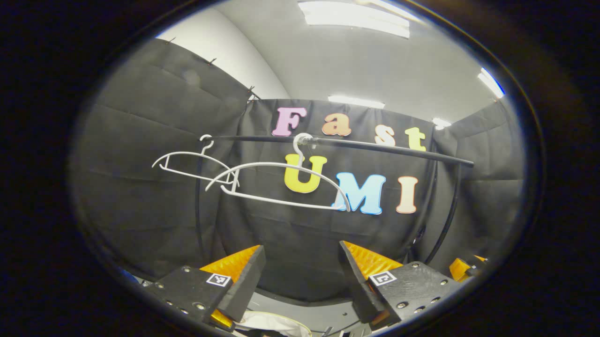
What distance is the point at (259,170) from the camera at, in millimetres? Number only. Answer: 1196
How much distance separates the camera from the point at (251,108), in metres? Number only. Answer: 1.410
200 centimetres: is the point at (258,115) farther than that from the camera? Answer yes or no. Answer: No
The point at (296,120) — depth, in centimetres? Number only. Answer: 127.7
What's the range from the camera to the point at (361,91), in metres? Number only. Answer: 2.380
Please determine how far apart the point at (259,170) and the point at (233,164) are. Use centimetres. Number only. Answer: 26.9
